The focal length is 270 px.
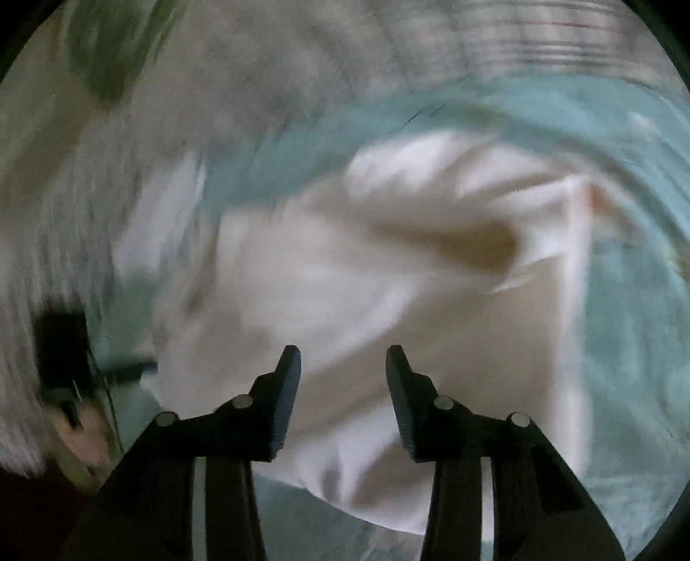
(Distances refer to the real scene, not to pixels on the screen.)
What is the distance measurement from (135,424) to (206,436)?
416mm

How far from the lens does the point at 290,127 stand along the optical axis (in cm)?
38.8

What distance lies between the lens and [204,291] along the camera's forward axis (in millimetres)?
319

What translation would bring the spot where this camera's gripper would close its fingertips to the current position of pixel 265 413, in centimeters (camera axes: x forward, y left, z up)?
(-5.2, 2.6, -0.6)

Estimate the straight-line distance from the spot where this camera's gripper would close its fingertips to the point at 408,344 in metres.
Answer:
0.06

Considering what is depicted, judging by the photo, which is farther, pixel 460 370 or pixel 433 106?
pixel 433 106

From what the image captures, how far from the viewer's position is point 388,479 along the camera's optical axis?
0.13 m

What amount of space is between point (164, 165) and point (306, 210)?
64.1cm

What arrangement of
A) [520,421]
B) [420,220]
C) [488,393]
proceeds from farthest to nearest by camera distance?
[420,220] > [488,393] > [520,421]

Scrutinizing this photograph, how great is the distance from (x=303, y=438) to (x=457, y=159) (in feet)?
0.84

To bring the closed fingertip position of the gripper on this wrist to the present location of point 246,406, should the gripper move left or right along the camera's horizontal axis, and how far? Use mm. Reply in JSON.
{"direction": "left", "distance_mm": 34}

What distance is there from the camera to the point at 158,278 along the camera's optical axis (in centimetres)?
49.1

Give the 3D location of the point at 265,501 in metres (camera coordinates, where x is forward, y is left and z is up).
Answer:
(0.155, 0.063, -0.178)

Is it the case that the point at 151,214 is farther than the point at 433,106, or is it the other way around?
the point at 151,214

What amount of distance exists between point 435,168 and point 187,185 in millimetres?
569

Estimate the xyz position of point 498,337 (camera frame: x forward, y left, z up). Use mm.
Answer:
(142, -97, -33)

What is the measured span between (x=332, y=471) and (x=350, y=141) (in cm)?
34.7

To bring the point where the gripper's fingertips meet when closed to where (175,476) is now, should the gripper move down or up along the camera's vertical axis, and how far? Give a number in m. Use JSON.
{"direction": "down", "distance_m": 0.017}

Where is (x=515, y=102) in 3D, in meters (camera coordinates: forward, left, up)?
(0.174, -0.173, 0.180)

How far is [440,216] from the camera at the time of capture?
7.61 inches

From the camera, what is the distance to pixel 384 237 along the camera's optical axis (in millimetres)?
213

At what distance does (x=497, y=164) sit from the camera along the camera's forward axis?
0.555 feet

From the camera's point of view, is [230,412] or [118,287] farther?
[118,287]

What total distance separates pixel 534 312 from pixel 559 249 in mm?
50

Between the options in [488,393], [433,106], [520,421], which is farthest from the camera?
[433,106]

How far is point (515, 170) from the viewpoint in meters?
0.16

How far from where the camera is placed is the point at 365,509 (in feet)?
0.39
